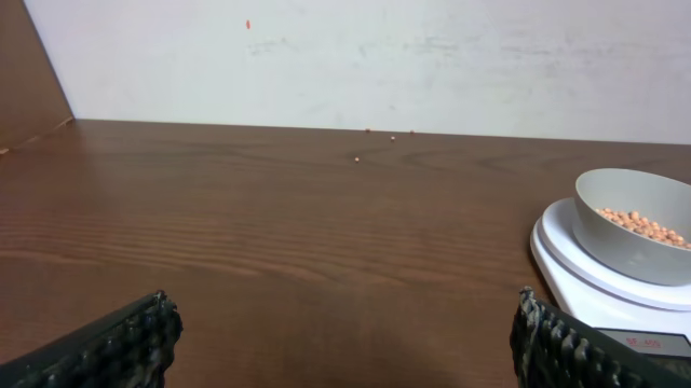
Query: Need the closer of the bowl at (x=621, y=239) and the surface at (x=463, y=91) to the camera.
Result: The bowl at (x=621, y=239).
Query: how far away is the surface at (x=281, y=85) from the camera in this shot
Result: 58.0cm.
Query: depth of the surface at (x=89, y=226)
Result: 37.8cm.
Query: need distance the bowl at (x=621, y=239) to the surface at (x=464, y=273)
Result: 12.5cm.
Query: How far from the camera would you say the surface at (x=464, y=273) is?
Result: 33.0cm.
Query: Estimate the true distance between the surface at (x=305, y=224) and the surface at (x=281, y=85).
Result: 29.4cm.
